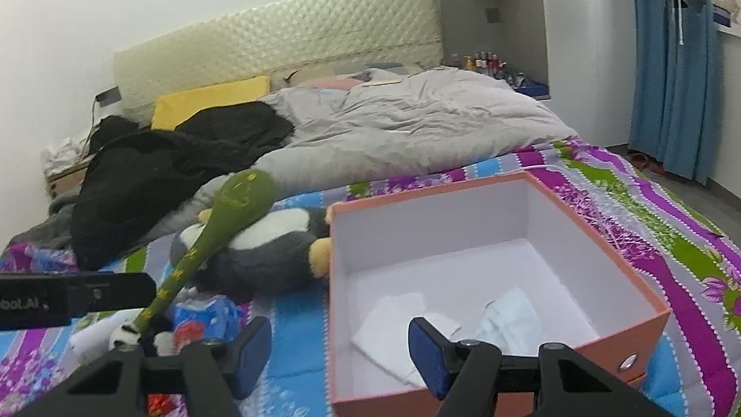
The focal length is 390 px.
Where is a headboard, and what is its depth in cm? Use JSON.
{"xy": [389, 21], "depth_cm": 184.2}
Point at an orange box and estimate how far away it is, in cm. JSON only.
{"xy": [458, 243], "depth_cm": 59.2}
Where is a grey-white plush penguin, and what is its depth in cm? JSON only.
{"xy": [280, 253], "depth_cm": 51.9}
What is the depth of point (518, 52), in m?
1.839
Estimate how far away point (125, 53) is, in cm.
176.7
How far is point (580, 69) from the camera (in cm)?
164.0
